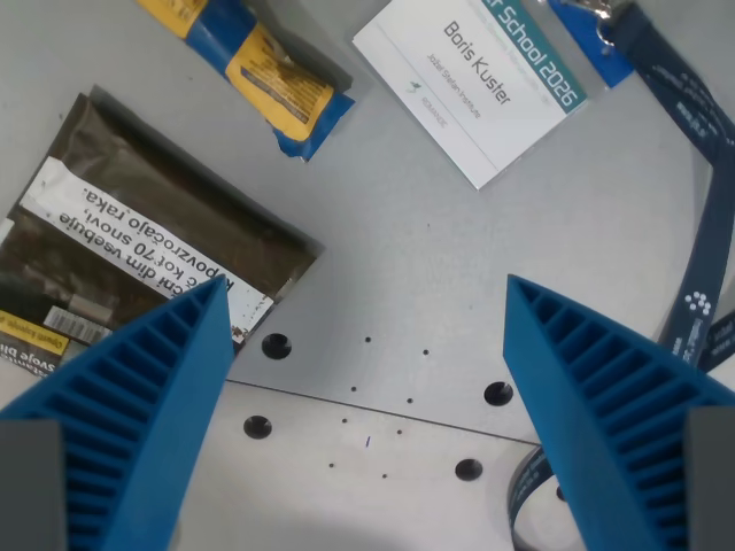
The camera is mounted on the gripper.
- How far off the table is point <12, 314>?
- 2.4 cm
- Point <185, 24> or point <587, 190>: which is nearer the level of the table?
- Point <587, 190>
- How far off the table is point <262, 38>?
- 2.7 cm
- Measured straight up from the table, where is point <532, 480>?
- 1.8 cm
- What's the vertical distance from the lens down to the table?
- 36.3 cm
